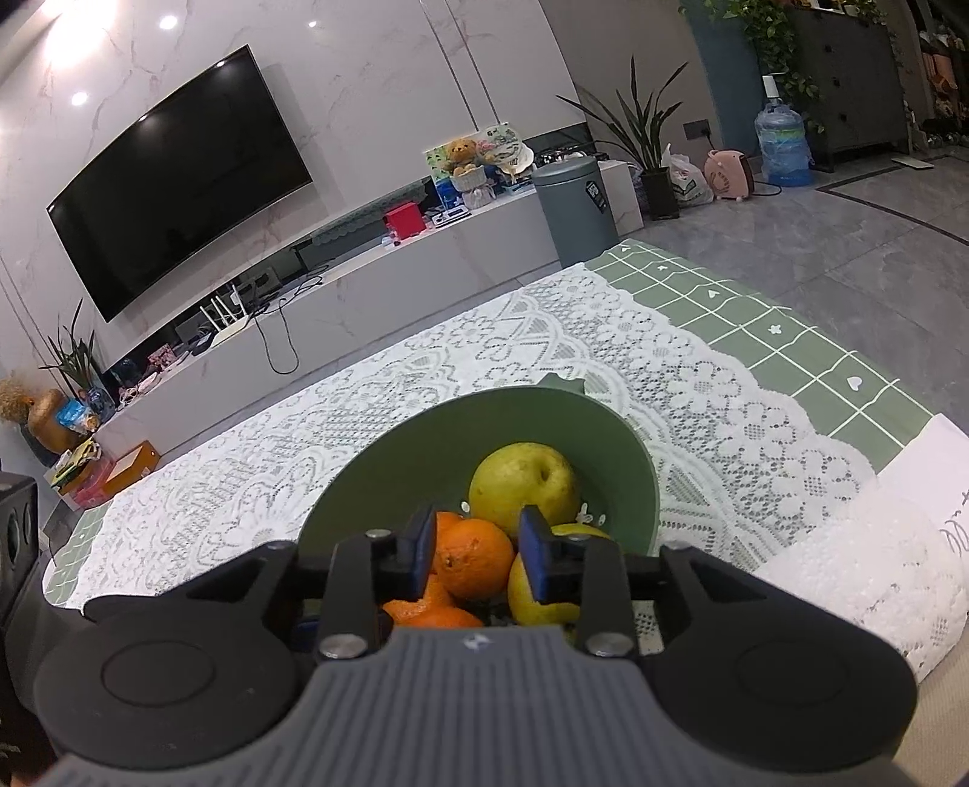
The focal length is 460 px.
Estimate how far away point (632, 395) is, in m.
0.359
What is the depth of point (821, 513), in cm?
20.9
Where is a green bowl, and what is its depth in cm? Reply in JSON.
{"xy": [425, 463], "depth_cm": 29.8}
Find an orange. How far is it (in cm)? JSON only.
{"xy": [472, 559], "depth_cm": 22.4}
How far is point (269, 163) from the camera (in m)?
1.492
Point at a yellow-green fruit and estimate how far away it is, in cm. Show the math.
Pixel: (516, 476)
Edges: (468, 502), (574, 473)
Size in pixels = sqrt((574 - 468)**2 + (502 - 473)**2) = 110 px
Physical size ~ 6.3 cm
Depth = focal length * physical size / size in pixels = 460 * 6.3 / 110 = 26.3 cm
